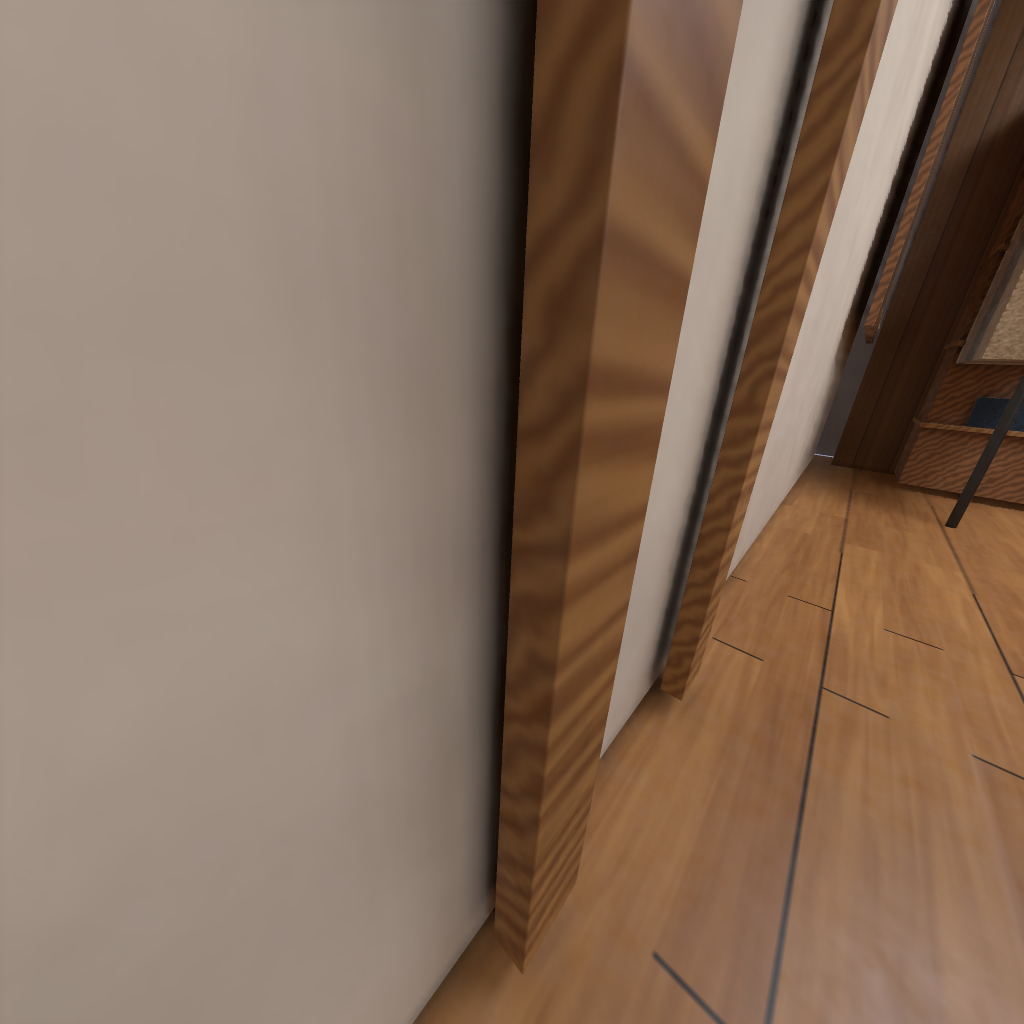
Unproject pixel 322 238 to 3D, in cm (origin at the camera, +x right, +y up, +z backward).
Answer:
(-8.1, 11.7, -16.0)

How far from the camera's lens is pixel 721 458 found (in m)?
0.661

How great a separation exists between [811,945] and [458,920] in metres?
0.501

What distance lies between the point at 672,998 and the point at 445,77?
90.9cm

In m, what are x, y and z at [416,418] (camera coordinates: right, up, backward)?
(-0.056, 0.055, -0.219)

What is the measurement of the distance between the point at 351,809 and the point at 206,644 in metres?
0.185

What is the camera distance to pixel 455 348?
0.225 m

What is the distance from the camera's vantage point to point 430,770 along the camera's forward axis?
0.329 m

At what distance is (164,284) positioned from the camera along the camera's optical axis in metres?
0.129

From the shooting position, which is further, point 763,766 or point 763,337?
point 763,766

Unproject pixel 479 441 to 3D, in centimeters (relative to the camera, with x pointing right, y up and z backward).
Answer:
(-2.3, 4.9, -26.2)

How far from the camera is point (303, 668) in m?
0.210

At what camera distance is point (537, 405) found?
226 millimetres

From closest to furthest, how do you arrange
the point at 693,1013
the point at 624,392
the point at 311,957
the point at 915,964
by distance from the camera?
the point at 624,392 → the point at 311,957 → the point at 693,1013 → the point at 915,964

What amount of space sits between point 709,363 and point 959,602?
1.627 metres

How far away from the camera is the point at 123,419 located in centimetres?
13.1

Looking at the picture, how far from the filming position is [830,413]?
3.654m

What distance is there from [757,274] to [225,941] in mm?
975

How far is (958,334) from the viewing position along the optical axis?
8.168ft

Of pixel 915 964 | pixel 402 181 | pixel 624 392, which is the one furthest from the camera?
pixel 915 964

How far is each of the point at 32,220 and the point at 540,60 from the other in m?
0.209

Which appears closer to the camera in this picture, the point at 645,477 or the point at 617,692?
the point at 645,477

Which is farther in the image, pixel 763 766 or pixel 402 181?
pixel 763 766
